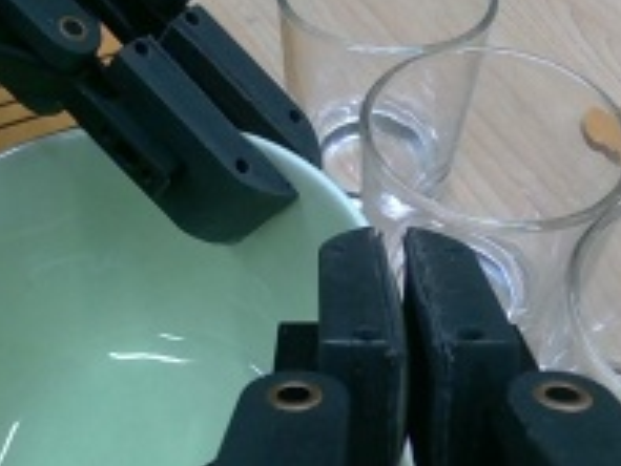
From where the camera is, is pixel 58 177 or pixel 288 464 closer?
pixel 288 464

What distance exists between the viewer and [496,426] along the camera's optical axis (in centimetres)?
7.2

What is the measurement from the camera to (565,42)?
35.7cm

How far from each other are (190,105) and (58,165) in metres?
0.054

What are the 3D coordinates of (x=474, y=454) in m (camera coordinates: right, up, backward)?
(0.018, -0.025, -0.075)

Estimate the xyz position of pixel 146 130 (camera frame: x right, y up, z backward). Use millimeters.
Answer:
(-31, 20, -133)

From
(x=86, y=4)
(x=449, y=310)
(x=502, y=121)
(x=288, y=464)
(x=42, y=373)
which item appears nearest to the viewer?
(x=288, y=464)

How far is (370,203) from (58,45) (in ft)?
0.325

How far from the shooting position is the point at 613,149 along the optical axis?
0.606 ft

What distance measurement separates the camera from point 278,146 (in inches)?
5.12

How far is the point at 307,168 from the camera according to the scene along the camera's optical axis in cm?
12.5

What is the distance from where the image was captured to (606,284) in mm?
194

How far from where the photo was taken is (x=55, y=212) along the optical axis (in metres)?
0.169

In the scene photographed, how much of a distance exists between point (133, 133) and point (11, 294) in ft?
0.208

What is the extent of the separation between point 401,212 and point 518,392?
11.4cm

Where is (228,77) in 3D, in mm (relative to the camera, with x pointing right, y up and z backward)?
(-16, 31, -138)

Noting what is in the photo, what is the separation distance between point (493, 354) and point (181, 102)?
80mm

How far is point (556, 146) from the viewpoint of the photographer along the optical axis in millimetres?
210

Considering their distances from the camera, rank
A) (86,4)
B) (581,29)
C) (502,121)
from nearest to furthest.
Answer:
(86,4)
(502,121)
(581,29)

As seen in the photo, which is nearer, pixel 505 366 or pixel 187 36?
pixel 505 366

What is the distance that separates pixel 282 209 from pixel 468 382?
0.217 ft

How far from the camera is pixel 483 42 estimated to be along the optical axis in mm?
217

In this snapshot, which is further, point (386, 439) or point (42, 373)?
point (42, 373)
